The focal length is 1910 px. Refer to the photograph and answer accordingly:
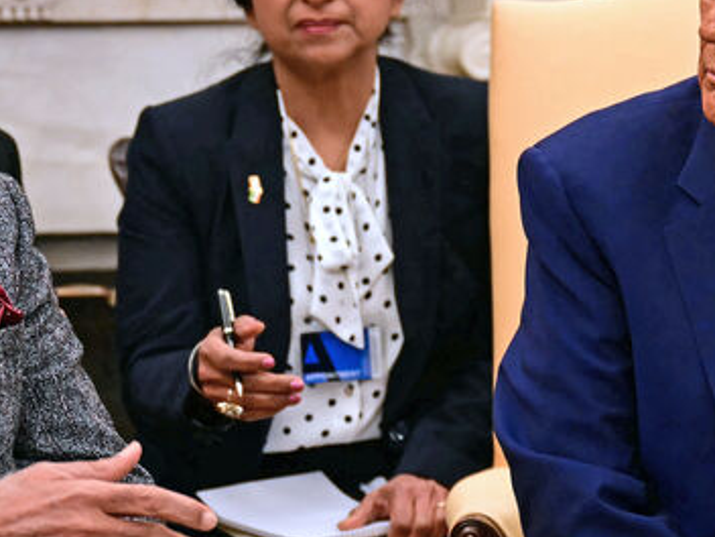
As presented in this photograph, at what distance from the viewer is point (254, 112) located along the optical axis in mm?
3108

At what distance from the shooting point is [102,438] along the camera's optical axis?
89.2 inches

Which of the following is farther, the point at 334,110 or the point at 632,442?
the point at 334,110

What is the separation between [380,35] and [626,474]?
1.26m

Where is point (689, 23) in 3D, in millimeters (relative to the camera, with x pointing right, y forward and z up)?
(529, 3056, 390)

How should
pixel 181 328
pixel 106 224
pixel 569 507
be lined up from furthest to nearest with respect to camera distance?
pixel 106 224
pixel 181 328
pixel 569 507

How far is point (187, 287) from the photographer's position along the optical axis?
118 inches

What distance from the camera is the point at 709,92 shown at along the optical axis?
217cm

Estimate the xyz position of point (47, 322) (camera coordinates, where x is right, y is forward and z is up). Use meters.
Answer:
(-0.37, 2.27, -0.06)

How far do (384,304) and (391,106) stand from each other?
335 mm

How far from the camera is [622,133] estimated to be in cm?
227

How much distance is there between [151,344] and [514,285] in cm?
57

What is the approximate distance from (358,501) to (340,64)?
0.71 metres

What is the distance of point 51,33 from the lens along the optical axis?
4.62 m

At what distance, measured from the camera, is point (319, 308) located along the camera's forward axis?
9.91ft

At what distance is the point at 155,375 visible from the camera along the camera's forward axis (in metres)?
2.87

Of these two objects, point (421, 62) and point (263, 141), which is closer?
point (263, 141)

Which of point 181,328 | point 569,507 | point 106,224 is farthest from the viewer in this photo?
point 106,224

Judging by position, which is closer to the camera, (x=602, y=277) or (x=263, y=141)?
(x=602, y=277)

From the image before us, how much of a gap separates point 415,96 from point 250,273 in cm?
43

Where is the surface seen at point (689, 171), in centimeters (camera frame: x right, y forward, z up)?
(38, 218, 11)

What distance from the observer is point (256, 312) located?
298cm

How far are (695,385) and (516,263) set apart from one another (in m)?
0.93
